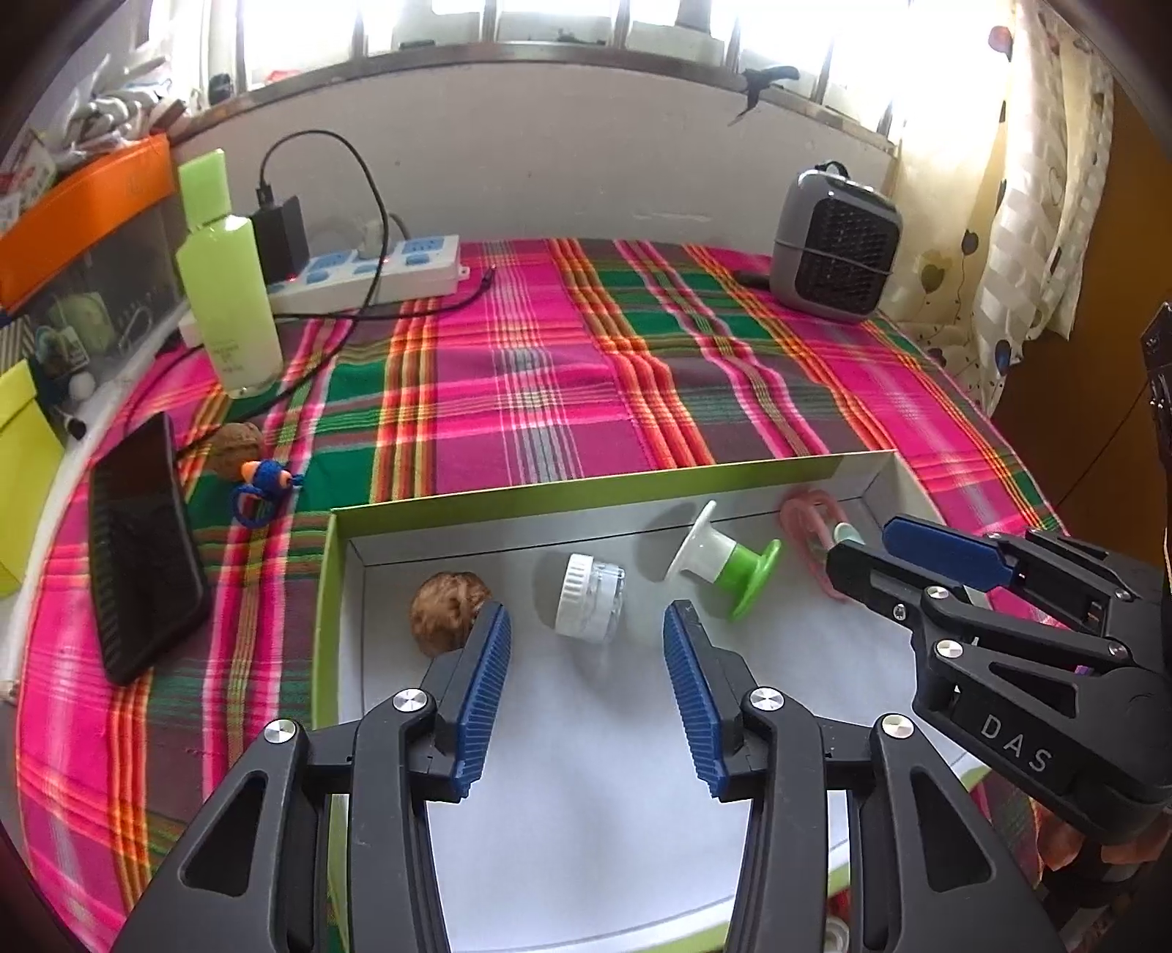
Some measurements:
[request] If both were moved onto an empty tray, which would take up less of its surface, the small white jar located at (x=592, y=587) or the grey heater located at (x=836, y=243)?
[reply] The small white jar.
[request] Which of the grey heater located at (x=836, y=243) or the small white jar located at (x=592, y=587) would a compact lightbox more easily hold for photographing?
[reply] The small white jar.
[request] Reading the picture as a north-up map, is the grey heater located at (x=836, y=243) further south than the small white jar located at (x=592, y=587)?
[reply] No.
[request] From the camera's view, would pushing the small white jar located at (x=592, y=587) on its left side make it slide toward the grey heater located at (x=836, y=243)?
[reply] Yes.
